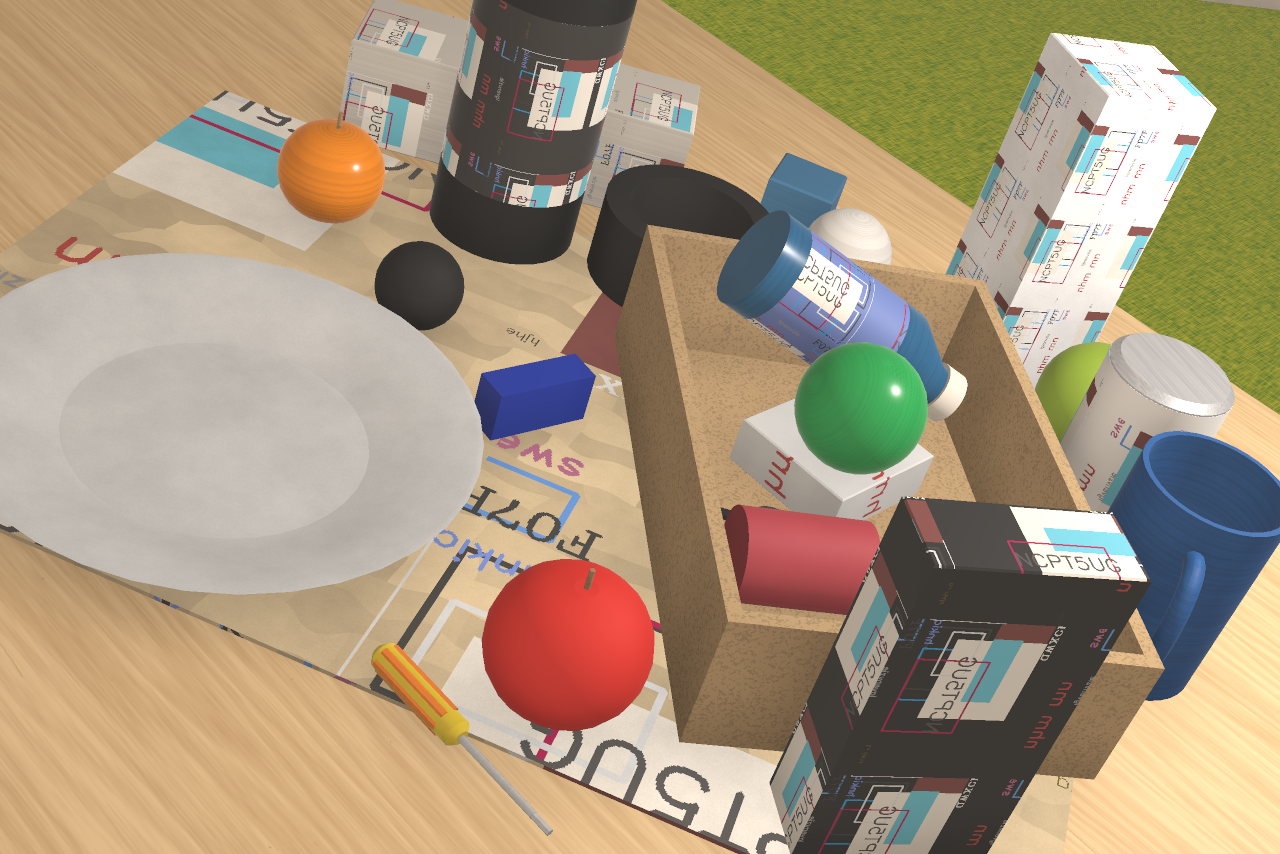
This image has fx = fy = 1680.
What's the depth to the box at (953, 676)?
about 63.8 cm
the camera and the ball at (420, 284) more than 60 cm apart?
yes
closer one? point (109, 332) / the screwdriver at (438, 713)
the screwdriver at (438, 713)
What is the direct line distance between the ball at (420, 284) and the screwdriver at (438, 713)?
about 27.3 cm
Of the two, point (945, 591) and the cylinder at (799, 558), which is closest to the camera?
point (945, 591)
When you look at this picture and think about how far things are from the camera, which would you say is nearer, point (662, 174) or point (700, 137)?
point (662, 174)
